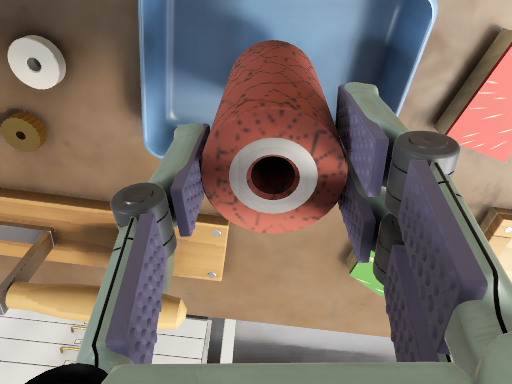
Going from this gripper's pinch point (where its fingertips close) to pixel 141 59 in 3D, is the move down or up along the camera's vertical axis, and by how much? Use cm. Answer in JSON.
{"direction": "up", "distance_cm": 6.1}

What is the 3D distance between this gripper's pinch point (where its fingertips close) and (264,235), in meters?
0.20

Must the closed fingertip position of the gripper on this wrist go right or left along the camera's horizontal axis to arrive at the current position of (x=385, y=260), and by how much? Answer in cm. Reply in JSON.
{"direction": "right", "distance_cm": 3.1}

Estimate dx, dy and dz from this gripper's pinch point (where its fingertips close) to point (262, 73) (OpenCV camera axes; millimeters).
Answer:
(-4, -35, 9)

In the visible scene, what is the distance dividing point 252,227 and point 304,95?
2.00 inches

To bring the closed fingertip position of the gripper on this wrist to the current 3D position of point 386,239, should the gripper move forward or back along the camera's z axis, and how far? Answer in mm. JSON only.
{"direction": "back", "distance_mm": 29}

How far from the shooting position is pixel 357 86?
0.12 metres

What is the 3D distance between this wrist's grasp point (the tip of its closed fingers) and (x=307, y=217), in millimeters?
24

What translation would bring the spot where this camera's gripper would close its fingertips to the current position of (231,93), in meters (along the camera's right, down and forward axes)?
(-0.016, -0.027, 0.006)

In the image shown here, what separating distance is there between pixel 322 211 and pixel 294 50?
94 mm

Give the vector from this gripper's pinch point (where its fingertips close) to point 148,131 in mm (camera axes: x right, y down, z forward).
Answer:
(-73, -27, 92)

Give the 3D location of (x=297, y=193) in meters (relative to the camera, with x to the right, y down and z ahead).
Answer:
(0.014, 0.001, 0.124)

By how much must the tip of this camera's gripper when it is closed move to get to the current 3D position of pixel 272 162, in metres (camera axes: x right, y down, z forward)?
(0.000, -0.001, 0.016)

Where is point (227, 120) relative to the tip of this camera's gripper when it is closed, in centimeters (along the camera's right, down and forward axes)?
(-1.5, -1.1, -1.9)

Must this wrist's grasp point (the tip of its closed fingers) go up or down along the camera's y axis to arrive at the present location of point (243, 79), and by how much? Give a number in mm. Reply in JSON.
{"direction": "up", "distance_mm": 34}

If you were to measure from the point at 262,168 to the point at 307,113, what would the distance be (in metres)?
0.04

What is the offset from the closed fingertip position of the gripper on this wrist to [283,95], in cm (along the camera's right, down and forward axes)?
(0.3, -2.1, -1.3)

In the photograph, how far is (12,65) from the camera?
22.9 cm

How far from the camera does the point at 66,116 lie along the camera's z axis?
0.27m

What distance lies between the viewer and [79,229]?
12.25 inches
